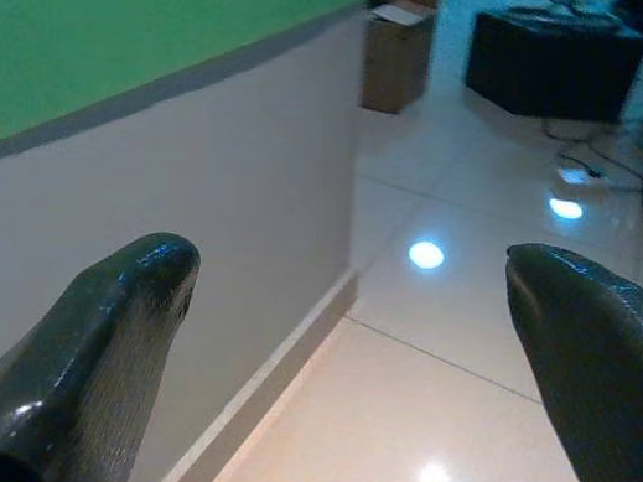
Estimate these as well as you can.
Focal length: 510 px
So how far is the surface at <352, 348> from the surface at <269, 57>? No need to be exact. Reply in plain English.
The surface at <352, 348> and the surface at <269, 57> are 0.59 m apart.

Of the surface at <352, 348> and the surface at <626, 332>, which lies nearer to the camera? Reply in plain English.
Of the two, the surface at <352, 348> and the surface at <626, 332>, the one nearest the camera is the surface at <626, 332>.

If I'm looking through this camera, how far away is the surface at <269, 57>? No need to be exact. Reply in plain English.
Relative to the camera, the surface at <269, 57> sits at a depth of 0.59 m.

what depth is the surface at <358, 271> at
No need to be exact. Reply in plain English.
The depth of the surface at <358, 271> is 1.15 m.

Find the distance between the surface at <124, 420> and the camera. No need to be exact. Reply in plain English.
The estimated depth of the surface at <124, 420> from the camera is 0.07 m.

